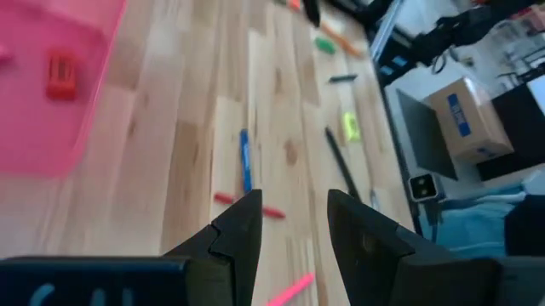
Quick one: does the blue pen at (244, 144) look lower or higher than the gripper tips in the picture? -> higher
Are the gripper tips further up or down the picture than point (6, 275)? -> up
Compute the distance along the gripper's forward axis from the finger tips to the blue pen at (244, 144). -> 22.2 centimeters
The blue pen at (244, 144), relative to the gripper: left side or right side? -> left
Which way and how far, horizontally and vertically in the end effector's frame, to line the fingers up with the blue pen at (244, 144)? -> left 4.7 centimeters; down 4.6 centimeters
